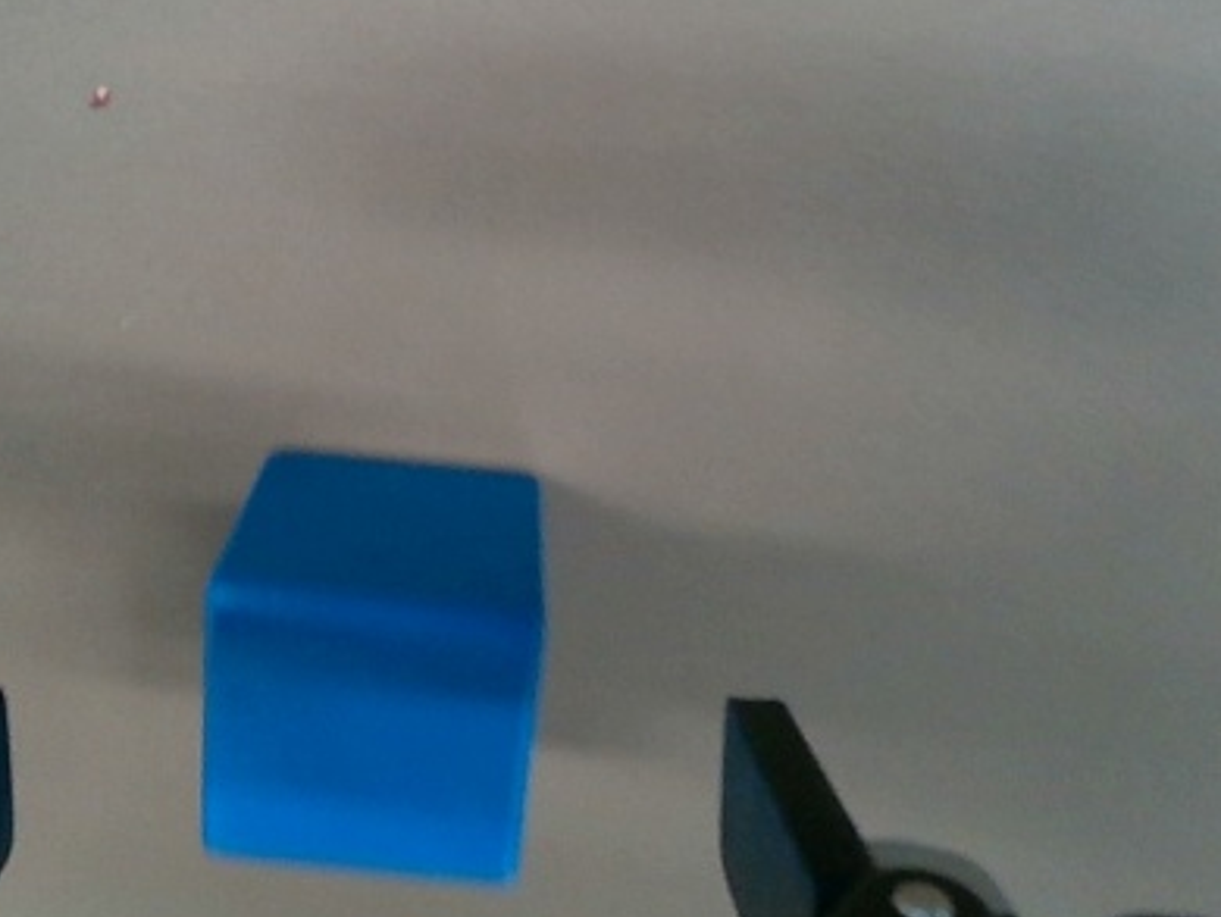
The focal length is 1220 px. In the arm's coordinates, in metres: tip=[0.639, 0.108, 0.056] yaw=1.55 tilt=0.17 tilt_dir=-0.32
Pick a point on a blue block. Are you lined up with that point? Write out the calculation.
Blue block: at (377, 665)
Going straight down, the gripper lands at: (387, 671)
Gap right in the image ~ -0.002 m
Gap up in the image ~ 0.001 m
Image right, in the arm's axes = (cos(yaw), sin(yaw)) = (cos(1.55), sin(1.55)) = (0.021, 1.000)
Image up, in the arm's axes = (-sin(yaw), cos(yaw)) = (-1.000, 0.021)
Move = gap right * image right + gap up * image up = -0.002 * (0.021, 1.000) + 0.001 * (-1.000, 0.021) = (-0.001, -0.002) m
New position = tip + move = (0.639, 0.108) + (-0.001, -0.002) = (0.638, 0.106) m
Distance to move = sqrt((-0.001)**2 + (-0.002)**2) = 0.002 m
Lined up (within 0.02 m)? 0.002 < 0.02, so yes
